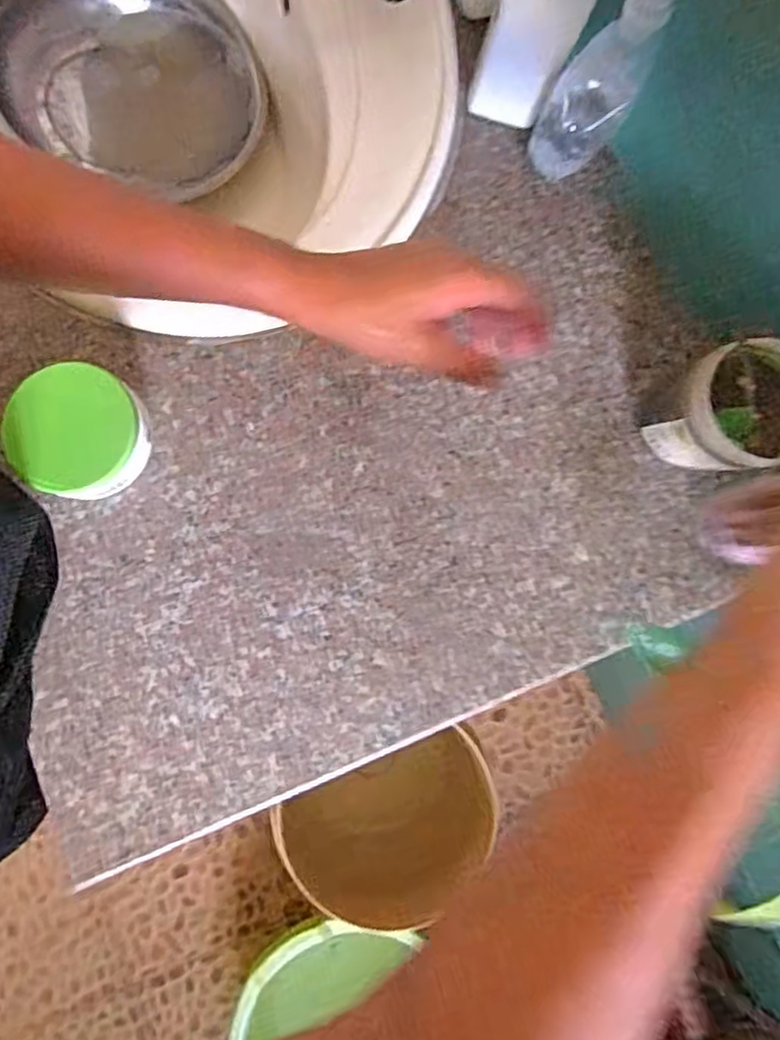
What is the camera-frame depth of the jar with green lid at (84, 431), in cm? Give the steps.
Opposite edges: (0, 431), (148, 431)
True size parallel to the image plane ~ 11.1 cm
Size in the image = 148 - 0 = 148 px
Focal length ~ 690 px
Distance from the camera = focal length * true size / size in the image = 690 * 11.1 / 148 = 51.8 cm
